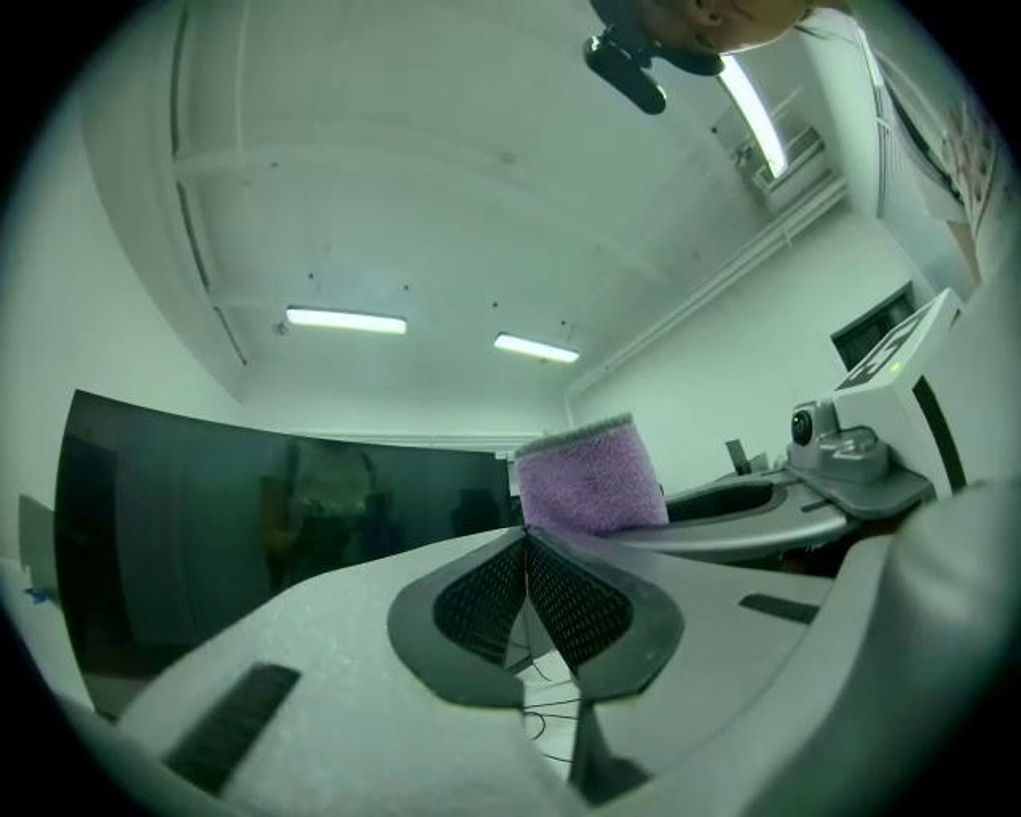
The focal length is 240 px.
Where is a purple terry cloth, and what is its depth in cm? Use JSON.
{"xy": [586, 481], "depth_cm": 10.6}
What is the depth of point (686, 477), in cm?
251.1
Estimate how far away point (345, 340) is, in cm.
279.1
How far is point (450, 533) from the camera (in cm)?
30.2
